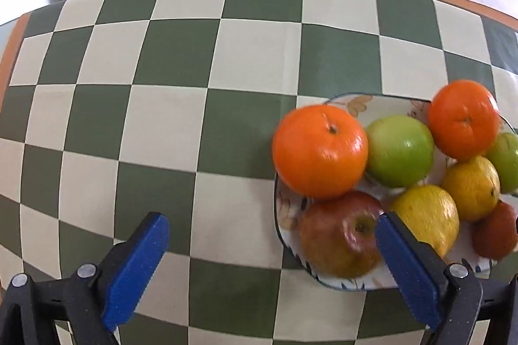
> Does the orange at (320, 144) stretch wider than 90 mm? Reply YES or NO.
NO
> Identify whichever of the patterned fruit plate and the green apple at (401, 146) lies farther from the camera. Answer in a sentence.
Between the patterned fruit plate and the green apple at (401, 146), the one lying at greater depth is the patterned fruit plate.
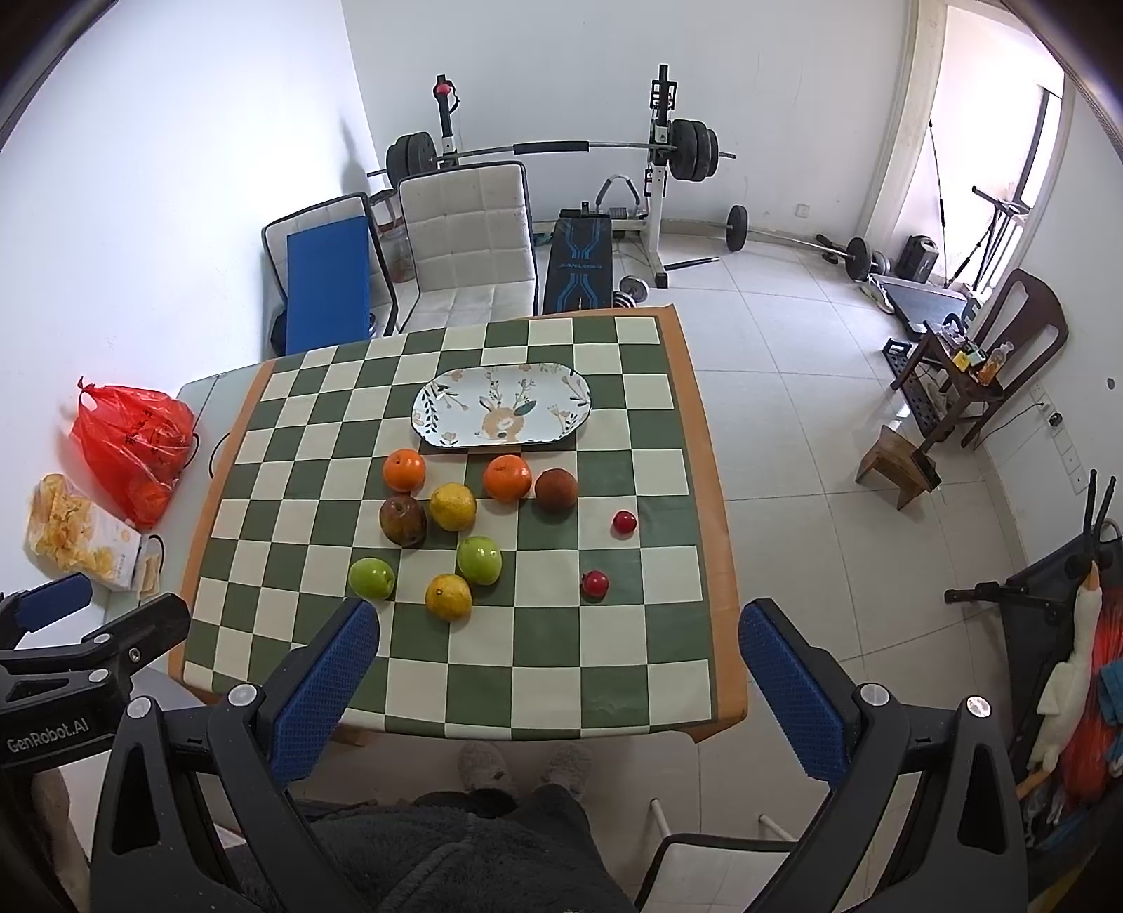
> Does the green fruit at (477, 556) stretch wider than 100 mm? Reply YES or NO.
NO
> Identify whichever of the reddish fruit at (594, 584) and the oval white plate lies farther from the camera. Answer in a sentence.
Between the reddish fruit at (594, 584) and the oval white plate, the one lying at greater depth is the oval white plate.
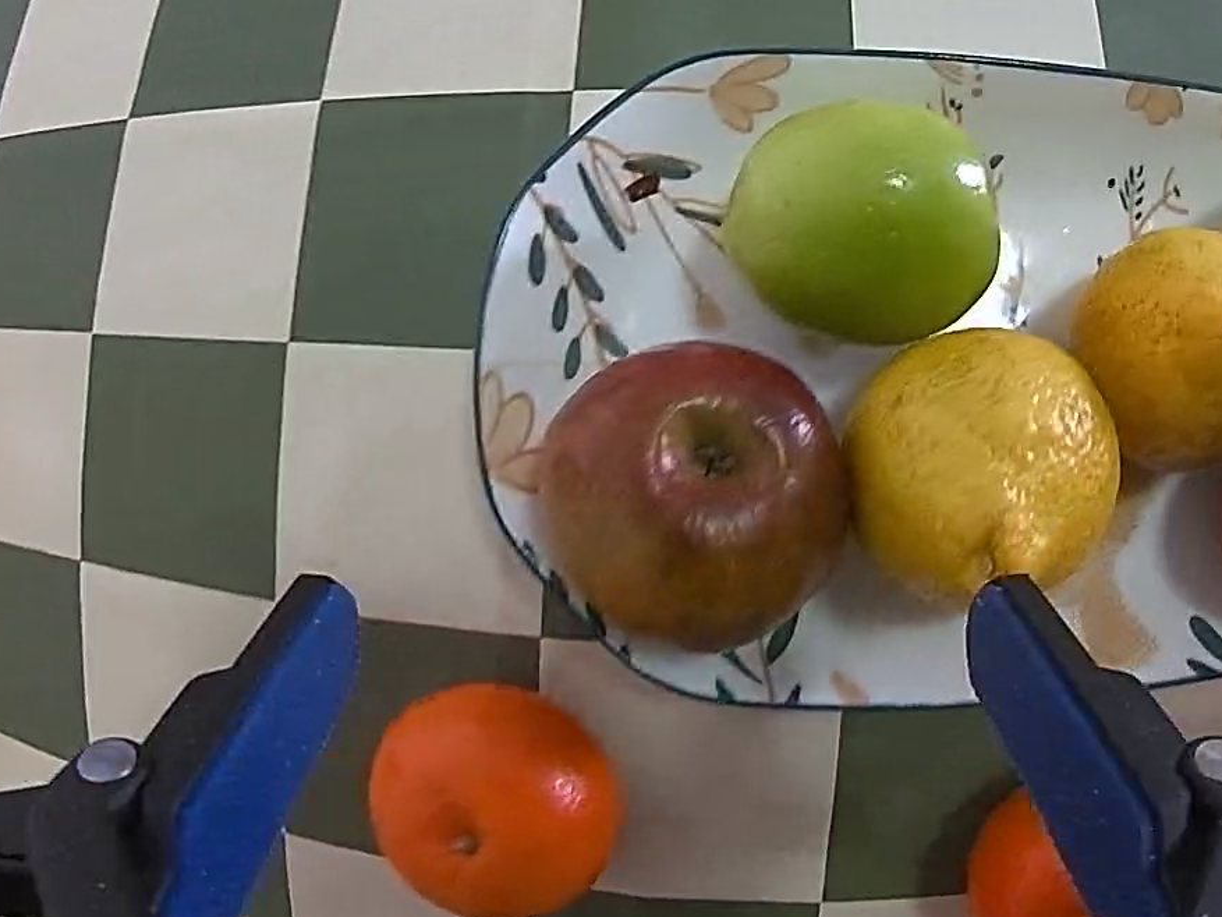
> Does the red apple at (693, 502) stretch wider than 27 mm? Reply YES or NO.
YES
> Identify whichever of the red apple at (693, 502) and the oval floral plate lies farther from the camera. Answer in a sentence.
Between the red apple at (693, 502) and the oval floral plate, the one lying at greater depth is the oval floral plate.
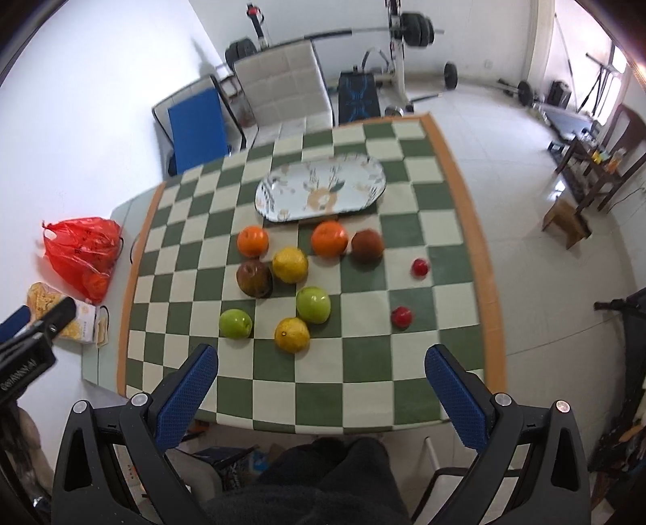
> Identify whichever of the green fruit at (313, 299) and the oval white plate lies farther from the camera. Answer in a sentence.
Between the green fruit at (313, 299) and the oval white plate, the one lying at greater depth is the oval white plate.
